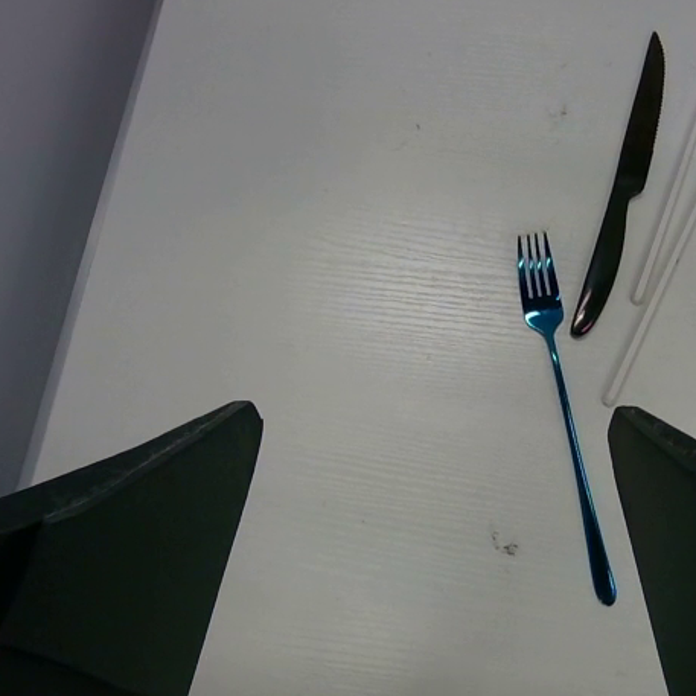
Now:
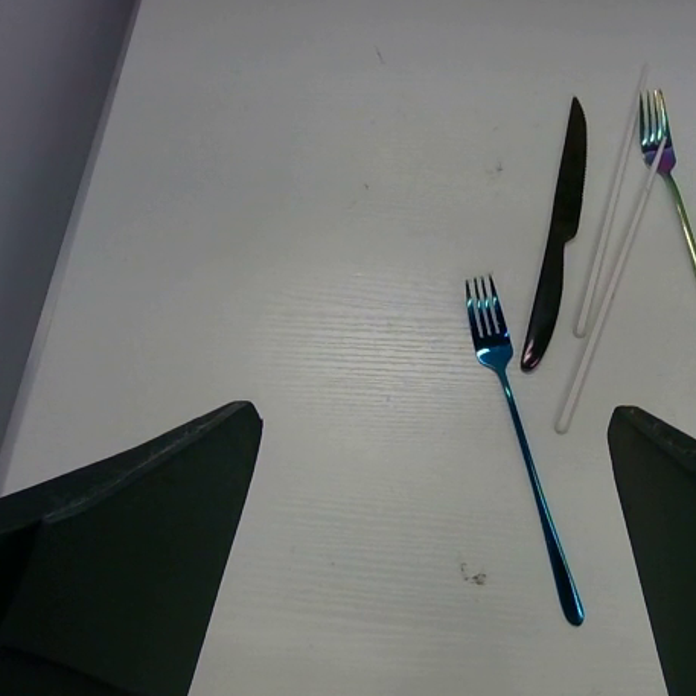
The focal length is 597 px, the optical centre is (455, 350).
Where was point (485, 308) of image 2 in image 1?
[537, 269]
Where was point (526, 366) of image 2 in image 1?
[576, 331]
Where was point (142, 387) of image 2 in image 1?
[180, 329]
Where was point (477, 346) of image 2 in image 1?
[526, 308]
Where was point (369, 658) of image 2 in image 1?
[394, 617]
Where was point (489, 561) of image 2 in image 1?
[522, 532]
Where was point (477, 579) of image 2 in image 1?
[508, 549]
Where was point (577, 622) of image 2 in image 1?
[609, 601]
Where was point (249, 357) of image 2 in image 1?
[287, 304]
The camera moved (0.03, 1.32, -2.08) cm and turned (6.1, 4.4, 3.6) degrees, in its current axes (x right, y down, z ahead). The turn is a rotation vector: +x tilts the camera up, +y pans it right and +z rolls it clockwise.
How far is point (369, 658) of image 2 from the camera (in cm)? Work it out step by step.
Match in image 1: (394, 617)
Lens distortion: small
Corrected for the turn = (394, 617) rotated by (-6.1, -4.4, -3.6) degrees = (363, 706)
Shift in y = 706 - 658 = 48 px
Pixels from centre = 706 - 350 = 356 px
Depth = (focal length × move down - pixels from centre × move ahead) / shift = (597 × 1.32 - 356 × (-2.08)) / 48 = (788.04 - (-740.48)) / 48 = 1528.52 / 48 = 31.8 cm
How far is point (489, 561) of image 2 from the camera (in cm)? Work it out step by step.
Match in image 1: (522, 532)
Lens distortion: small
Corrected for the turn = (522, 532) rotated by (-6.1, -4.4, -3.6) degrees = (491, 599)
Shift in y = 599 - 561 = 38 px
Pixels from centre = 599 - 350 = 249 px
Depth = (focal length × move down - pixels from centre × move ahead) / shift = (597 × 1.32 - 249 × (-2.08)) / 38 = (788.04 - (-517.92)) / 38 = 1305.96 / 38 = 34.4 cm
